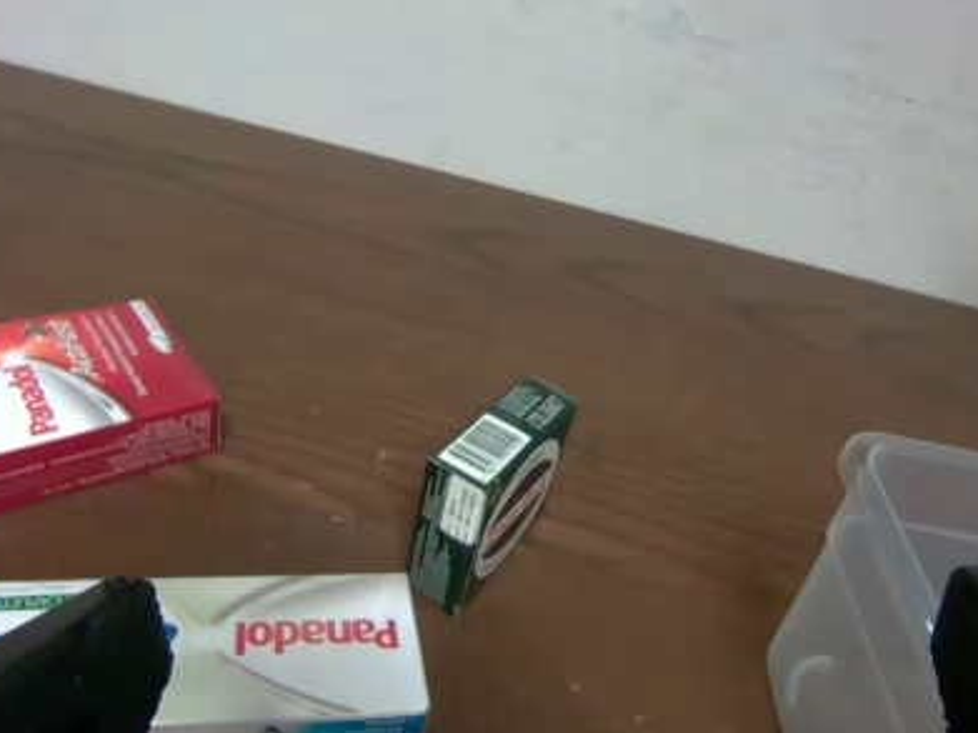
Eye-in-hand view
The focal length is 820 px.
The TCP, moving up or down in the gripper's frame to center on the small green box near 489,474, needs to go 8.5 cm down.
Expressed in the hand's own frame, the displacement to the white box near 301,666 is 6.5 cm left, 11.5 cm down and 9.3 cm forward.
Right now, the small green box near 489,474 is 16.6 cm from the gripper tips.
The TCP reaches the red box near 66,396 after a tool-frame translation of 16.6 cm left, 7.7 cm down and 17.7 cm forward.
